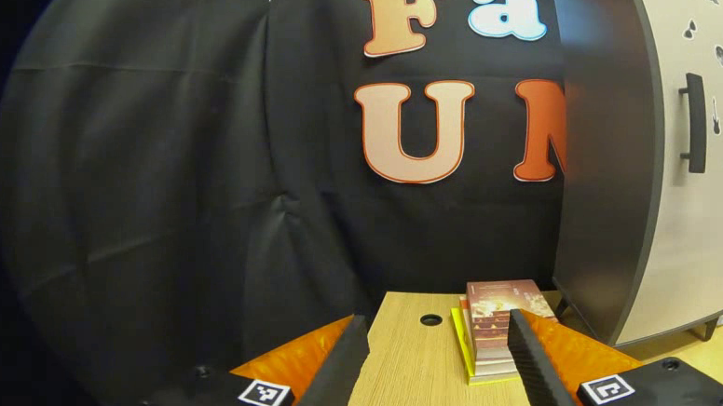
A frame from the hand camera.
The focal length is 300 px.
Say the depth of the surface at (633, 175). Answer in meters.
Approximately 0.293 m.
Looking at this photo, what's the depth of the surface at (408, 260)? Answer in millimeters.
924 mm from the camera.
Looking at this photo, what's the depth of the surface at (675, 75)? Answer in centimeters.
Depth: 18.5 cm.
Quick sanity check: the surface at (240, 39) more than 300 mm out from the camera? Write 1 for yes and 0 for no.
1
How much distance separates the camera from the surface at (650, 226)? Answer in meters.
The depth is 0.255 m.
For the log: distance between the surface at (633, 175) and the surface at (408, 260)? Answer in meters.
The distance is about 0.715 m.
